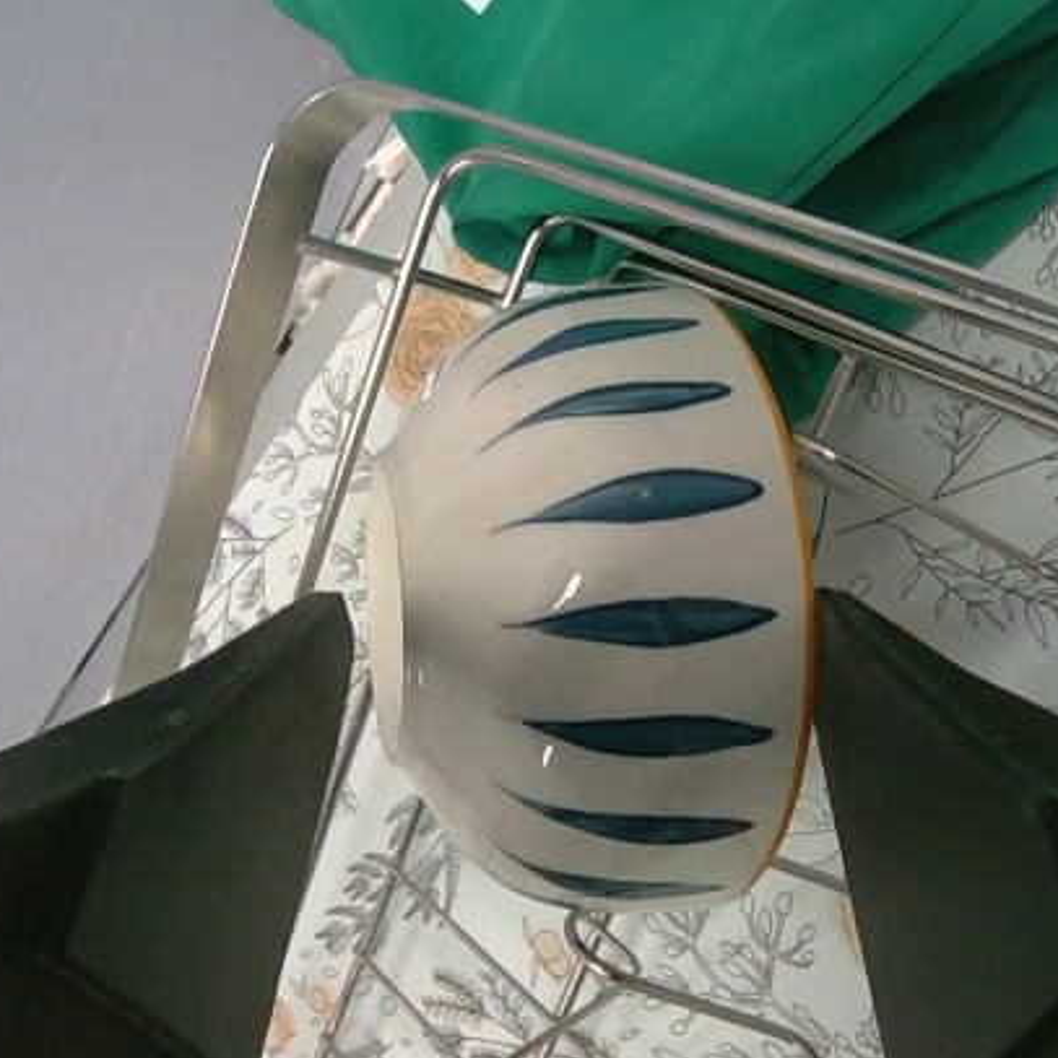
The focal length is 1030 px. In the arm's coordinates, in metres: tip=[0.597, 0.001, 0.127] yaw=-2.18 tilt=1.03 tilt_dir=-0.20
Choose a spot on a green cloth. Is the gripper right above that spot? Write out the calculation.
Green cloth: at (846, 9)
Where the gripper would land: (576, 618)
Gap right in the picture ≈ 0.031 m
Gap up in the picture ≈ 0.096 m
Picture right, in the arm's axes = (cos(yaw), sin(yaw)) = (cos(-2.18), sin(-2.18)) = (-0.572, -0.820)
Picture up, in the arm's axes = (-sin(yaw), cos(yaw)) = (0.820, -0.572)
Move = gap right × picture right + gap up × picture up = 0.031 × (-0.572, -0.820) + 0.096 × (0.820, -0.572) = (0.061, -0.080) m
New position = tip + move = (0.597, 0.001) + (0.061, -0.080) = (0.658, -0.079) m
Length of the move = √(0.061² + (-0.080)²) = 0.101 m
Lined up (within 0.02 m)? 0.101 ≥ 0.02, so no
